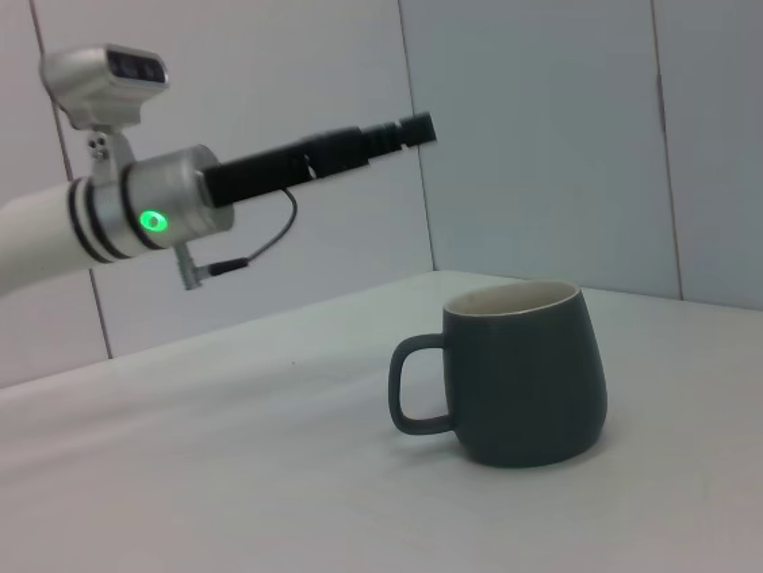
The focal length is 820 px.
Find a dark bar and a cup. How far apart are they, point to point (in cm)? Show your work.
Dark bar: pixel (338, 153), depth: about 52.7 cm
Cup: pixel (521, 378), depth: about 45.9 cm
Gap across the image: about 17.4 cm
Depth gap = 52.7 - 45.9 = 6.8 cm
Distance = sqrt(gap across the image^2 + depth gap^2) = sqrt(17.4^2 + 6.8^2) = 18.7 cm
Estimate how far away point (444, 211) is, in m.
1.02
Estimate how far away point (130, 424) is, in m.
0.64
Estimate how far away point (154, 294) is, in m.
0.87
